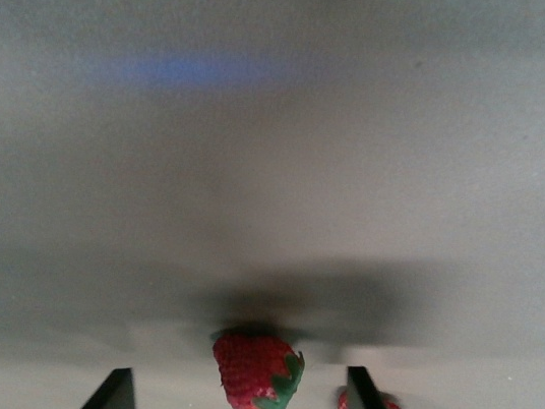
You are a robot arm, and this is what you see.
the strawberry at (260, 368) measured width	3.7cm
